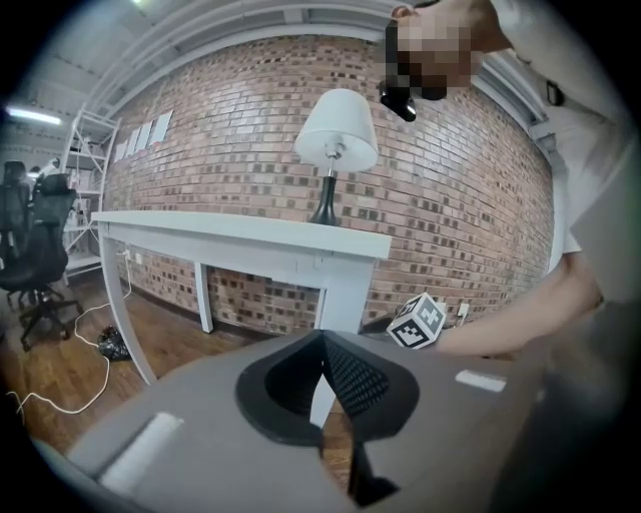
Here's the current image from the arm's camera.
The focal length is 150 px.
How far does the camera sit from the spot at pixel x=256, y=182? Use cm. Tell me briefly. Maybe 72.9 cm.
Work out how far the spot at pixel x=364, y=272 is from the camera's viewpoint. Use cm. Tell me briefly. It's 17.0 cm away.
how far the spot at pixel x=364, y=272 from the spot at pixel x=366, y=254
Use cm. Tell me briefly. roughly 3.5 cm
